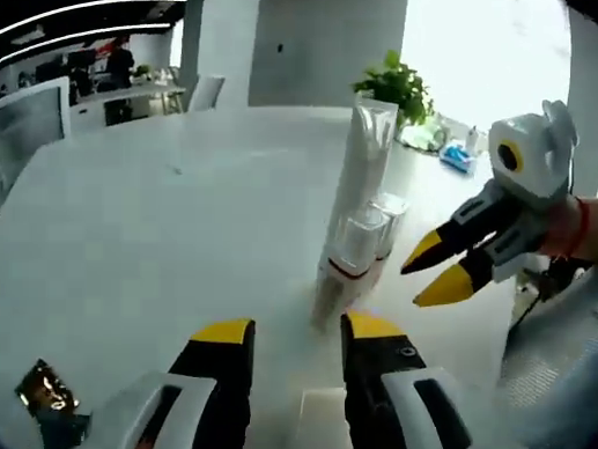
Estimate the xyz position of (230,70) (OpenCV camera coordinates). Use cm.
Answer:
(-79.5, -179.0, 237.5)

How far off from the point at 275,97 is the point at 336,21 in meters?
1.395

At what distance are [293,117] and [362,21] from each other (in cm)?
213.5

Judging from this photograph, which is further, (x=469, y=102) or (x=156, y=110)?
(x=156, y=110)

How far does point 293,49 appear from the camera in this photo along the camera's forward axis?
2.649 m

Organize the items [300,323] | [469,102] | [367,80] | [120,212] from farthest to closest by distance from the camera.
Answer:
1. [469,102]
2. [367,80]
3. [120,212]
4. [300,323]

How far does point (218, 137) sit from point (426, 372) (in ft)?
2.275

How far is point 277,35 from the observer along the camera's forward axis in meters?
2.679

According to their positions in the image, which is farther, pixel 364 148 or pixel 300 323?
pixel 300 323

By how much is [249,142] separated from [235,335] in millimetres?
598

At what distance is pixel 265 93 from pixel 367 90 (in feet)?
8.841

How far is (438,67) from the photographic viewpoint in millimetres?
1698

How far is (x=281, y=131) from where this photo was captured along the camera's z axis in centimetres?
75.7

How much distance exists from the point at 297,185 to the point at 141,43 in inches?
209.47

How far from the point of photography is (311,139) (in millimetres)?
723

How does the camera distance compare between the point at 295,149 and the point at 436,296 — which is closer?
the point at 436,296

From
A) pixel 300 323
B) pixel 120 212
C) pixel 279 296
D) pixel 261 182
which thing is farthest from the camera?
pixel 261 182

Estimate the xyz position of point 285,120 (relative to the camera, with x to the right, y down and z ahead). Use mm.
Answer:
(-53, -404, 901)

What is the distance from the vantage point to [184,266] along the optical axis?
24.7cm

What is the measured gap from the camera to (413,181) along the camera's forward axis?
55.6 centimetres

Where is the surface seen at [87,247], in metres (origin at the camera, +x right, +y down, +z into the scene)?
(-0.271, 0.036, 0.228)

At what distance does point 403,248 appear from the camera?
329mm

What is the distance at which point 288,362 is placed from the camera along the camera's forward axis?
18.1 cm
